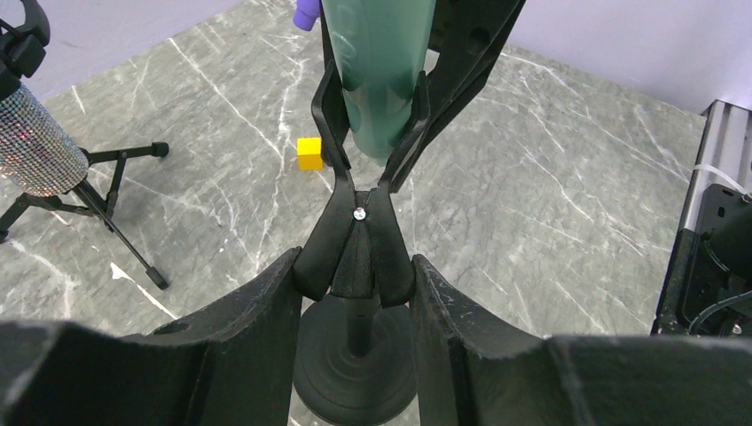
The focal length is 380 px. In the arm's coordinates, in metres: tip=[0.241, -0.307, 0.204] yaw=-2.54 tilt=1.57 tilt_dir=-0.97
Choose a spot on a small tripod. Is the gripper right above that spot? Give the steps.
Small tripod: at (97, 206)
Spot straight below the gripper: (359, 260)
Error right in the picture ≈ -0.222 m
Error up in the picture ≈ 0.125 m
Picture right, in the arm's axes = (cos(yaw), sin(yaw)) = (cos(-2.54), sin(-2.54)) = (-0.824, -0.566)
Picture up, in the arm's axes = (-sin(yaw), cos(yaw)) = (0.566, -0.824)
Move = error right × picture right + error up × picture up = -0.222 × (-0.824, -0.566) + 0.125 × (0.566, -0.824) = (0.254, 0.023) m
New position = tip + move = (0.241, -0.307) + (0.254, 0.023) = (0.495, -0.284) m
Length of the move = √(0.254² + 0.023²) = 0.255 m
Lined up (within 0.02 m)? 0.255 ≥ 0.02, so no
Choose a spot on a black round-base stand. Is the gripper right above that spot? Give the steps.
Black round-base stand: at (353, 381)
Spot straight below the gripper: (359, 260)
Error right in the picture ≈ -0.003 m
Error up in the picture ≈ 0.003 m
Picture right, in the arm's axes = (cos(yaw), sin(yaw)) = (cos(-2.54), sin(-2.54)) = (-0.824, -0.566)
Picture up, in the arm's axes = (-sin(yaw), cos(yaw)) = (0.566, -0.824)
Move = error right × picture right + error up × picture up = -0.003 × (-0.824, -0.566) + 0.003 × (0.566, -0.824) = (0.004, -0.001) m
New position = tip + move = (0.241, -0.307) + (0.004, -0.001) = (0.245, -0.308) m
Length of the move = √(0.004² + (-0.001)²) = 0.004 m
Lined up (within 0.02 m)? 0.004 < 0.02, so yes
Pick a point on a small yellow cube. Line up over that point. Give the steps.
Small yellow cube: at (309, 144)
Spot straight below the gripper: (359, 260)
Error right in the picture ≈ -0.061 m
Error up in the picture ≈ 0.240 m
Picture right, in the arm's axes = (cos(yaw), sin(yaw)) = (cos(-2.54), sin(-2.54)) = (-0.824, -0.566)
Picture up, in the arm's axes = (-sin(yaw), cos(yaw)) = (0.566, -0.824)
Move = error right × picture right + error up × picture up = -0.061 × (-0.824, -0.566) + 0.240 × (0.566, -0.824) = (0.186, -0.163) m
New position = tip + move = (0.241, -0.307) + (0.186, -0.163) = (0.427, -0.470) m
Length of the move = √(0.186² + (-0.163)²) = 0.247 m
Lined up before the move (within 0.02 m)? 0.247 ≥ 0.02, so no
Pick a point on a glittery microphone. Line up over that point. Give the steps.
Glittery microphone: at (43, 160)
Spot straight below the gripper: (359, 260)
Error right in the picture ≈ -0.182 m
Error up in the picture ≈ 0.078 m
Picture right, in the arm's axes = (cos(yaw), sin(yaw)) = (cos(-2.54), sin(-2.54)) = (-0.824, -0.566)
Picture up, in the arm's axes = (-sin(yaw), cos(yaw)) = (0.566, -0.824)
Move = error right × picture right + error up × picture up = -0.182 × (-0.824, -0.566) + 0.078 × (0.566, -0.824) = (0.194, 0.039) m
New position = tip + move = (0.241, -0.307) + (0.194, 0.039) = (0.435, -0.268) m
Length of the move = √(0.194² + 0.039²) = 0.198 m
Lined up before the move (within 0.02 m)? 0.198 ≥ 0.02, so no
